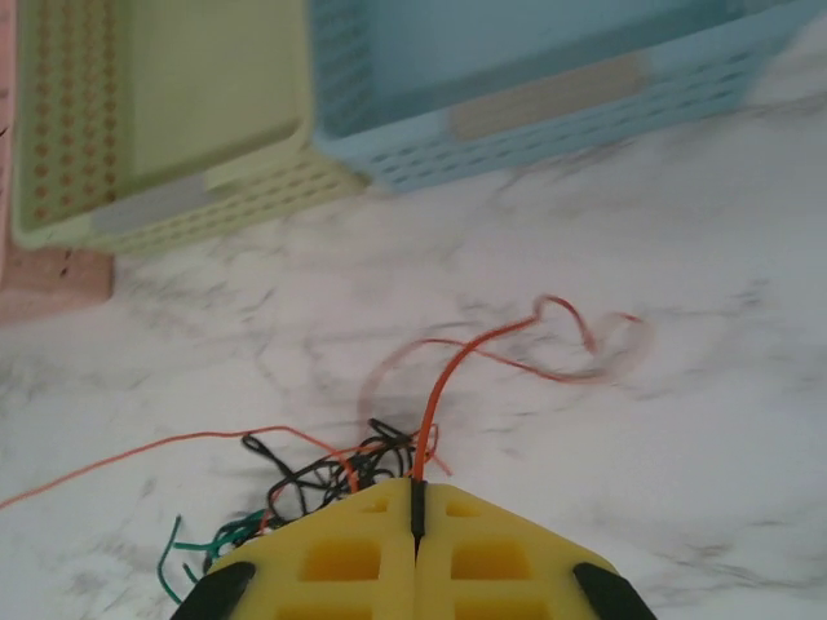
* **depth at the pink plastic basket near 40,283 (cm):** 32.3
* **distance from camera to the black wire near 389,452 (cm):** 28.5
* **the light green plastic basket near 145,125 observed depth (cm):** 38.9
